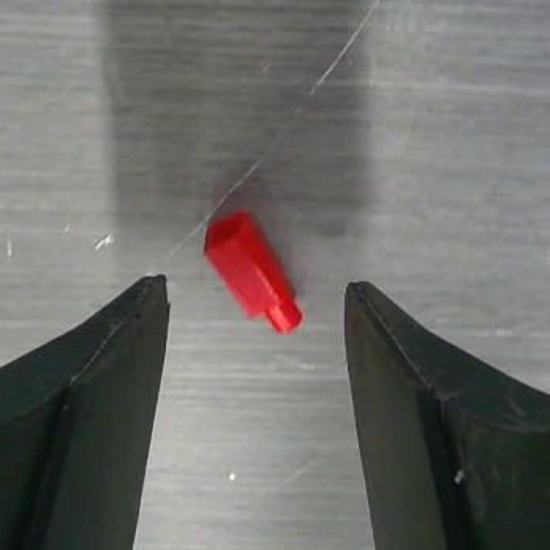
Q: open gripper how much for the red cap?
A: roughly 14 mm
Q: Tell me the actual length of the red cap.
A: roughly 34 mm
